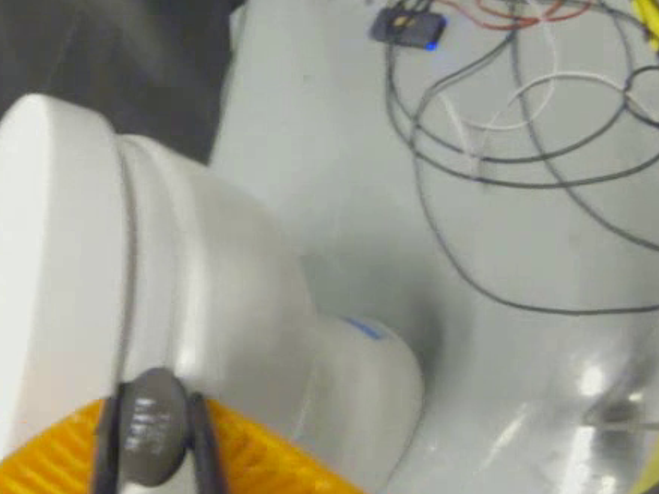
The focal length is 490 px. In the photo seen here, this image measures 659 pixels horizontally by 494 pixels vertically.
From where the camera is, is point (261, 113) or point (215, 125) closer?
point (261, 113)

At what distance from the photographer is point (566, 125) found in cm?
43.0

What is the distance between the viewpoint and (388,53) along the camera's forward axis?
61.9 cm

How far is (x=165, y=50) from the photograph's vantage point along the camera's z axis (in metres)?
0.827

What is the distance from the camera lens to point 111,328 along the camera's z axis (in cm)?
14.4

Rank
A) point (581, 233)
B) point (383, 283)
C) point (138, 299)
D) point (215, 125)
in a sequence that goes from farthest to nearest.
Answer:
point (215, 125), point (383, 283), point (581, 233), point (138, 299)

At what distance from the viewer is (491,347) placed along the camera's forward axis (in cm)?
43.0

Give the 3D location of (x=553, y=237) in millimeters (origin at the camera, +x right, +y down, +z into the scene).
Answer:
(211, -5, 421)

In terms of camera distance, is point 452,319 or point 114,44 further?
point 114,44

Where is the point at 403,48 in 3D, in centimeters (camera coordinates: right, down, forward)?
(11.6, -29.2, 60.5)

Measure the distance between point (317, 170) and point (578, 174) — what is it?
1.182ft

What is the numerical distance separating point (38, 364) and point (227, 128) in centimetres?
78.4

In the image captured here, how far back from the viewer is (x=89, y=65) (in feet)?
2.300

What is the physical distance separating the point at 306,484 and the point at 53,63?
0.805 m

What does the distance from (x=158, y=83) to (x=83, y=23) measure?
19.1cm

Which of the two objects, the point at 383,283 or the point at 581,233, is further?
the point at 383,283

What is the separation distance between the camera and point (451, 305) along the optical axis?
475 mm

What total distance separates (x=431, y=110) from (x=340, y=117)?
0.155 metres

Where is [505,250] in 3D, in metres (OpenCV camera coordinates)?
(0.171, 0.006, 0.452)

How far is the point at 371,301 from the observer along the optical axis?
0.542 metres

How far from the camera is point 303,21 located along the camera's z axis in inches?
30.85

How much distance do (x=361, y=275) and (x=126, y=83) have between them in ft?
1.854

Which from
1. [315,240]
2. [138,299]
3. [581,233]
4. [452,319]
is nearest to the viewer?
[138,299]
